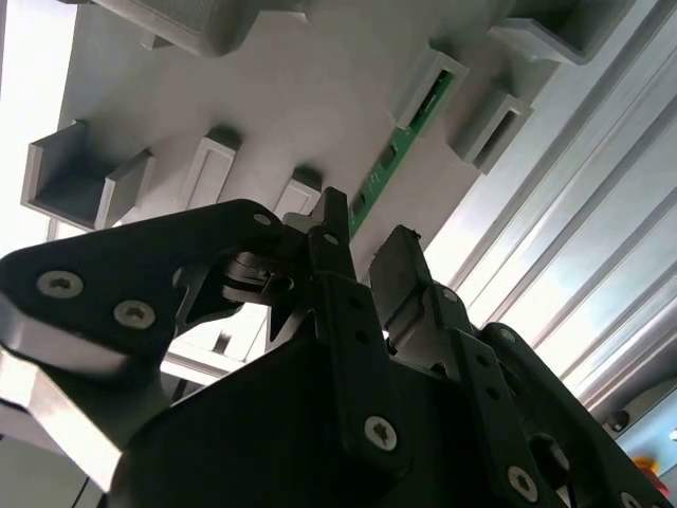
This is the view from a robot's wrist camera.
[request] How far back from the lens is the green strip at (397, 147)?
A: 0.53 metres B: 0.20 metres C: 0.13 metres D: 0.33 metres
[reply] B: 0.20 metres
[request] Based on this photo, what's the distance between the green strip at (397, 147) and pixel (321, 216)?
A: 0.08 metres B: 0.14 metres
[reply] A: 0.08 metres
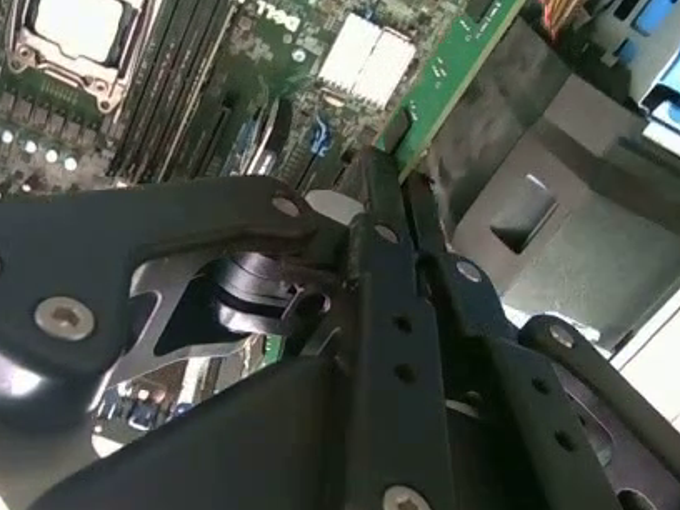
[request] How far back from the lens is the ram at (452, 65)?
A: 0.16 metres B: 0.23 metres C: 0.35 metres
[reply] A: 0.16 metres
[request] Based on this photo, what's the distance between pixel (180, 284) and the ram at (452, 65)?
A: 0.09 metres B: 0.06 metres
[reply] A: 0.09 metres
